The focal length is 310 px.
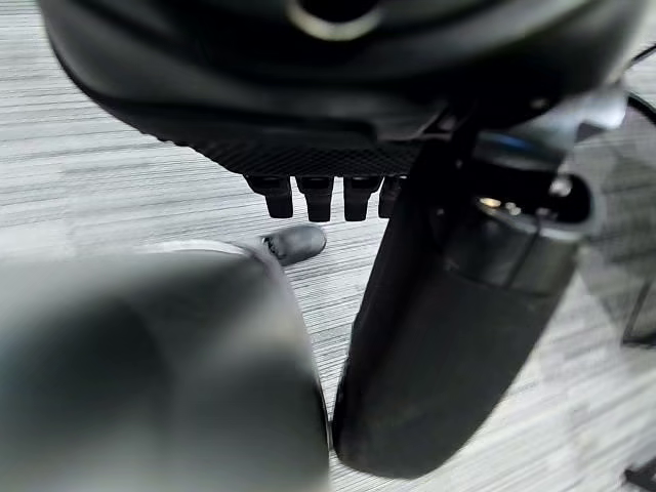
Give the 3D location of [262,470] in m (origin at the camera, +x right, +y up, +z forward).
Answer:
(-0.022, -0.058, 0.084)

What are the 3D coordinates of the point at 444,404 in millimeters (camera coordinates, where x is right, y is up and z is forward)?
(21, -30, 64)

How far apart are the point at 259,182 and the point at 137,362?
72 mm

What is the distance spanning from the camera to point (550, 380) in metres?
0.774

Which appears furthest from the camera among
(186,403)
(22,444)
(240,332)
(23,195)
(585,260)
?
(585,260)

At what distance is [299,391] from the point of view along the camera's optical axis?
0.105 m

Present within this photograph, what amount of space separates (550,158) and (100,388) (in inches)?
4.87

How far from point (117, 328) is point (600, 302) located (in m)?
1.087

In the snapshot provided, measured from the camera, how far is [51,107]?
0.515m

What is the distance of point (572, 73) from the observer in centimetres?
4.4

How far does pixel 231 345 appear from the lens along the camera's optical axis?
0.110 metres

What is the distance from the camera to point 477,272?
0.160 ft

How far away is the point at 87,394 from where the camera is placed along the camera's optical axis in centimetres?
8.7

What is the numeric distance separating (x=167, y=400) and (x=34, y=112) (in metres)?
0.685

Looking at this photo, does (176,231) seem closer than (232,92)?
No

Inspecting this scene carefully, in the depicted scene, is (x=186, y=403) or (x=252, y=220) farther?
(x=252, y=220)

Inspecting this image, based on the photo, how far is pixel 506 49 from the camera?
0.133 feet

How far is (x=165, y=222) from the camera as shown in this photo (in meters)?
0.540

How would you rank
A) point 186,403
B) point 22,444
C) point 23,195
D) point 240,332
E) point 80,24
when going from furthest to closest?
1. point 23,195
2. point 240,332
3. point 186,403
4. point 22,444
5. point 80,24

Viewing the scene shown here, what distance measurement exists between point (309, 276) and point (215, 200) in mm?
226

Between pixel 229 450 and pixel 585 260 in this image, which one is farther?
pixel 585 260

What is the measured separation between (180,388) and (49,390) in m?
0.032

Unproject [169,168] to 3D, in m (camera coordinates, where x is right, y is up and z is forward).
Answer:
(-0.310, 0.160, 0.552)
